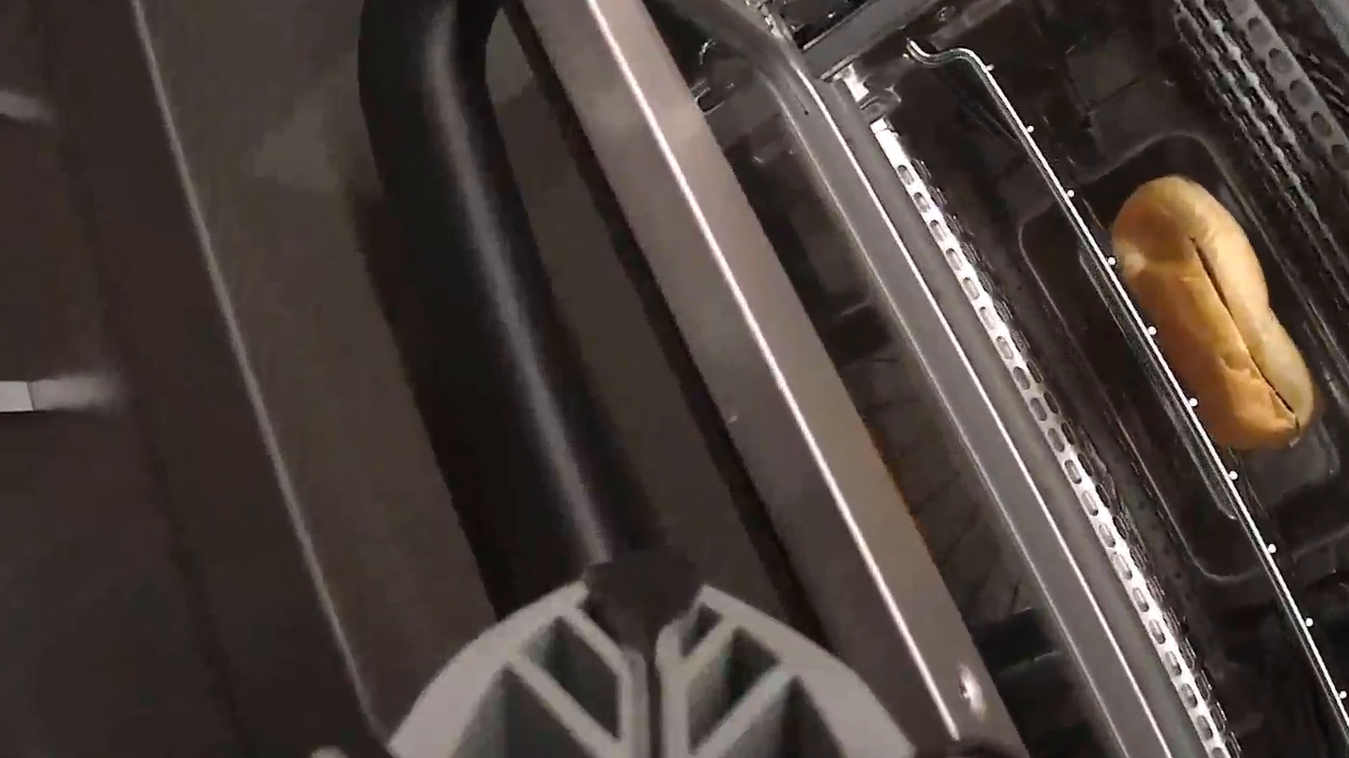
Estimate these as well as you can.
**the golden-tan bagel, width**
41 millimetres.

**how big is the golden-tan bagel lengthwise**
105 millimetres.

